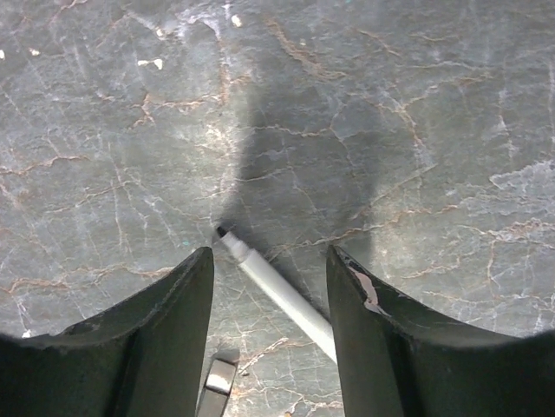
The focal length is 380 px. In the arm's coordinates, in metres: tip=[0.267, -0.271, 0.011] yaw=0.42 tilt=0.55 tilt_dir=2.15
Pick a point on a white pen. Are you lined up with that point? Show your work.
White pen: at (256, 267)
Spot straight below the gripper: (270, 250)
Offset right in the picture: about -0.006 m
Offset up in the picture: about -0.008 m
Picture right, in the arm's axes = (cos(yaw), sin(yaw)) = (cos(0.42), sin(0.42)) = (0.913, 0.408)
Picture up, in the arm's axes = (-sin(yaw), cos(yaw)) = (-0.408, 0.913)
Move = offset right * picture right + offset up * picture up = -0.006 * (0.913, 0.408) + (-0.008) * (-0.408, 0.913) = (-0.002, -0.010) m
Target = tip + move = (0.267, -0.271) + (-0.002, -0.010) = (0.265, -0.281) m
Distance to move = sqrt((-0.002)^2 + (-0.010)^2) = 0.010 m
Lined up (within 0.02 m)? 0.010 < 0.02, so yes
